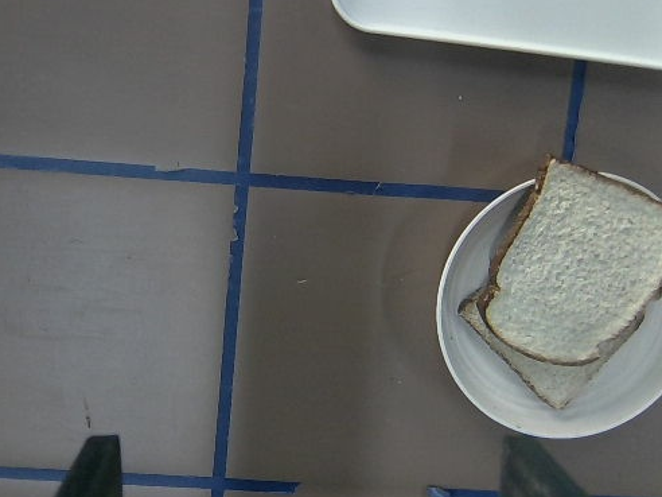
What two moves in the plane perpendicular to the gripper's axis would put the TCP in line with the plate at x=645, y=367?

right 285 millimeters, down 87 millimeters

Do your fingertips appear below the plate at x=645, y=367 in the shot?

yes

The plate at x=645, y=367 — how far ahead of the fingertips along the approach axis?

317 millimeters

